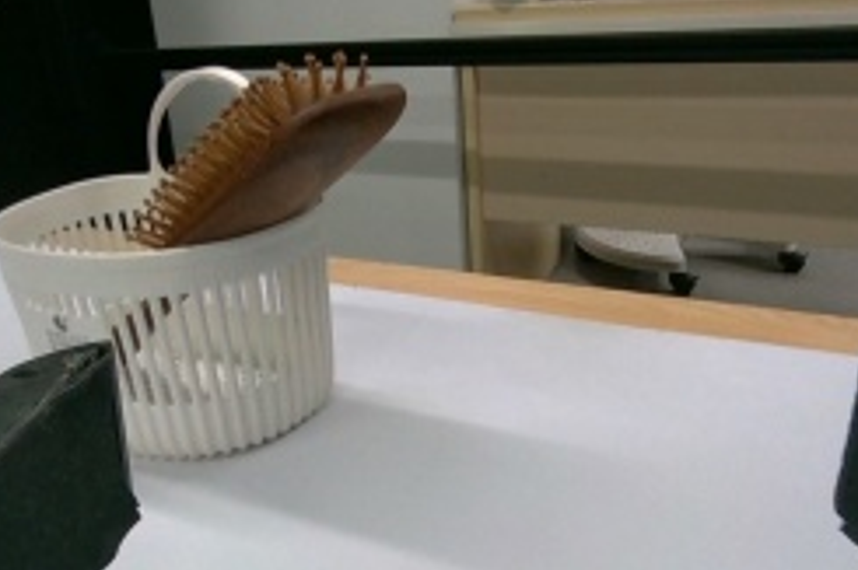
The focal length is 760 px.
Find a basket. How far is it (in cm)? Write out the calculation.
Position in the image: (208, 312)
Opposite edges: (19, 316), (327, 316)
Size in pixels = 327 - 19 = 308 px
Real size ≈ 13.4 cm
Depth = focal length * real size / size in pixels = 760 * 13.4 / 308 = 33.1 cm
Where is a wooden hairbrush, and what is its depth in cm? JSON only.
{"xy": [302, 124], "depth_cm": 25.6}
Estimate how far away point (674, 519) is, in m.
0.282
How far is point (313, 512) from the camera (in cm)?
30.2
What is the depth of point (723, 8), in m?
1.244
